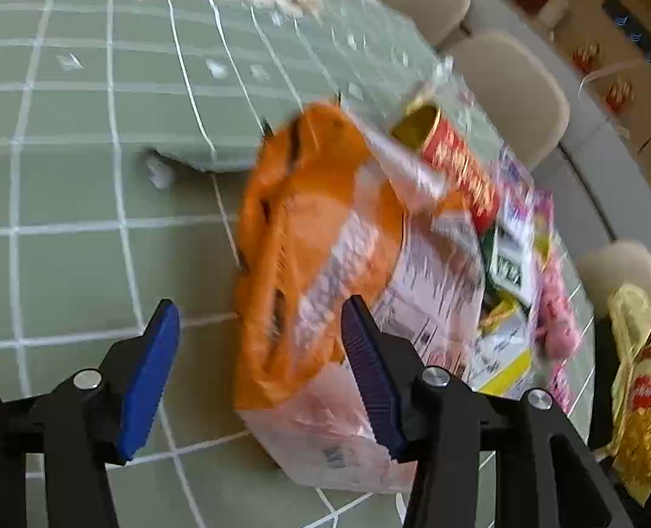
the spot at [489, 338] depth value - 8.3 inches
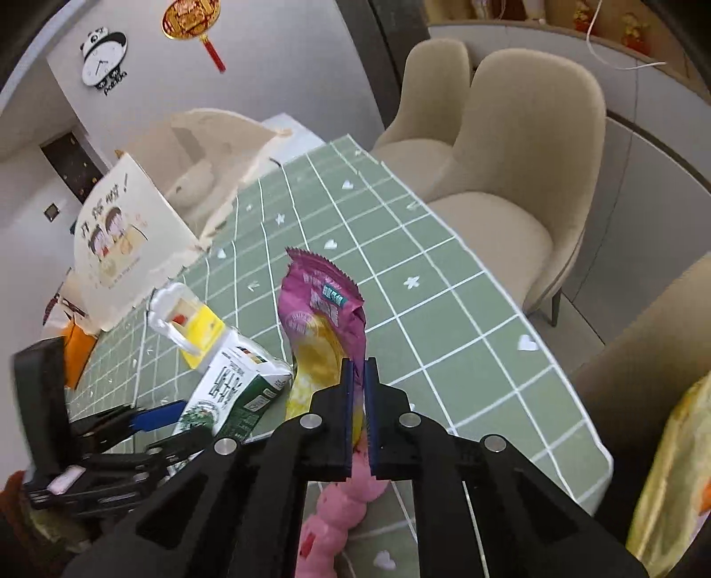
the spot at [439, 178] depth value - 30.5 inches
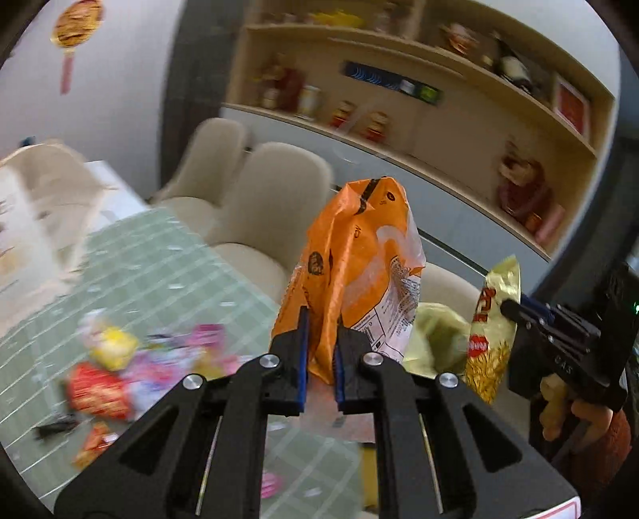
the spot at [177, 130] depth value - 53.8 inches
